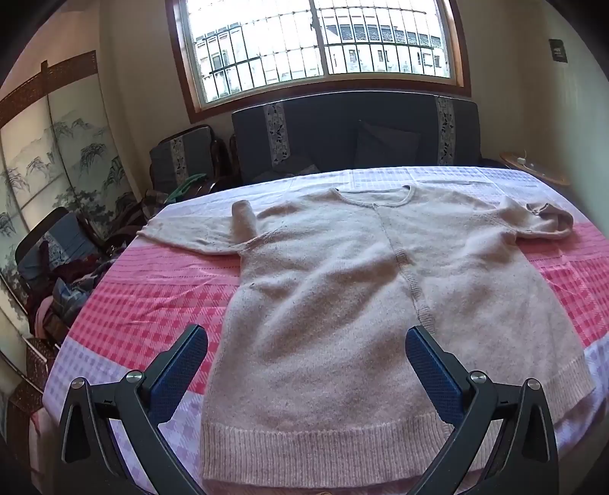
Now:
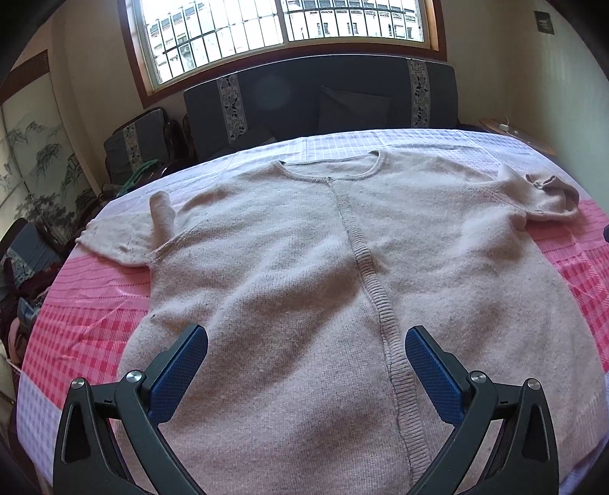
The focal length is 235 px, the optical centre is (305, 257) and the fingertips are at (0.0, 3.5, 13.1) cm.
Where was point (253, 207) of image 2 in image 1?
[320, 221]
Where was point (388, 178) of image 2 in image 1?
[416, 206]
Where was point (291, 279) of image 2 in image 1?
[356, 264]
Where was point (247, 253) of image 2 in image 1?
[320, 249]
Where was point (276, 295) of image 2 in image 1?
[348, 272]
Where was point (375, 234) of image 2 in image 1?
[407, 242]
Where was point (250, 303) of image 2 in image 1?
[331, 276]
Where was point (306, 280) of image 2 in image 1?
[366, 264]
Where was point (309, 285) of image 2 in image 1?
[368, 267]
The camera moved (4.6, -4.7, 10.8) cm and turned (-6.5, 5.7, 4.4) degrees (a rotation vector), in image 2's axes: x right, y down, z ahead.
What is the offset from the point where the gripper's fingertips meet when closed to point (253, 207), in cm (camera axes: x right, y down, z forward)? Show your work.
Match in image 1: (320, 221)
Lens distortion: small
Without the rotation = (320, 221) rotated by (6.5, -5.7, -4.4) degrees = (293, 193)
Parallax in x = 293 - 253 = 40 px
Pixels from centre = 293 - 305 = -12 px
Depth = (focal length × move right - pixels from centre × move ahead) / parallax = (235 × 4.6 - (-12) × 10.8) / 40 = (1081 - (-129.6)) / 40 = 1210.6 / 40 = 30.3 cm
Right of the camera ≈ -6.9 cm
Down from the camera ≈ -6.6 cm
Offset = (right, down, depth) - fingertips = (-6.9, -6.6, 30.3) - (0.0, 3.5, 13.1) = (-6.9, -10.1, 17.2) cm
If I closed now, would that point be between the fingertips? no
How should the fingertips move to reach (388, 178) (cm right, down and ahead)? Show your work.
Match in image 1: (416, 206)
Lens distortion: too large to triangulate
Depth by eye ≈ 30.3 cm
Right of the camera ≈ 11.7 cm
Down from the camera ≈ -11.2 cm
Offset = (right, down, depth) - fingertips = (11.7, -11.2, 30.3) - (0.0, 3.5, 13.1) = (11.7, -14.7, 17.2) cm
If I closed now, would that point be between the fingertips? no
